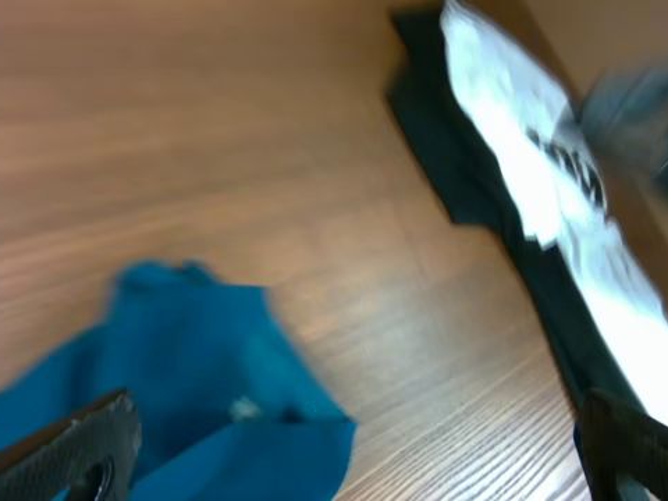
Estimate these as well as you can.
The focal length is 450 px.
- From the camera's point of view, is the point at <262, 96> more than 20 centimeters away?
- Yes.
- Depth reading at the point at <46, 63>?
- 38.2 centimeters.
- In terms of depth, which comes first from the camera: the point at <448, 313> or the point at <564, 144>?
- The point at <448, 313>.
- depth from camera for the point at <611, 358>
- 51.1 centimeters.
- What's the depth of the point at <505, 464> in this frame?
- 42.1 centimeters.
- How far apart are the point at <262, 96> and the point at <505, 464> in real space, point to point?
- 43.1 centimeters.
